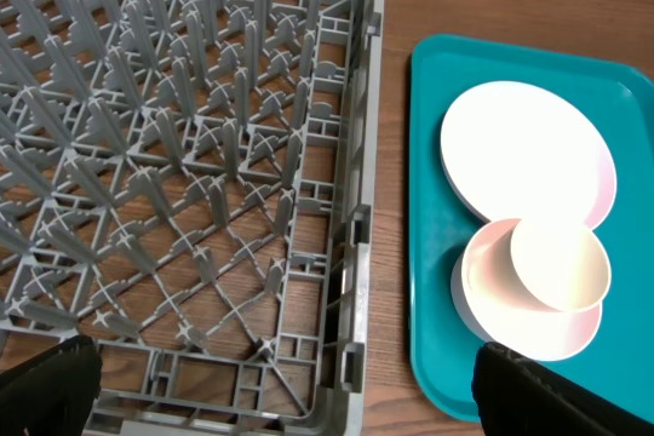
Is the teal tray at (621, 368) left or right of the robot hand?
right
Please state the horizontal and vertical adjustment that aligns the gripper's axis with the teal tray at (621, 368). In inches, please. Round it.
right by 12; down by 8
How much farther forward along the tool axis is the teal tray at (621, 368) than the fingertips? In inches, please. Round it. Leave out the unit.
7
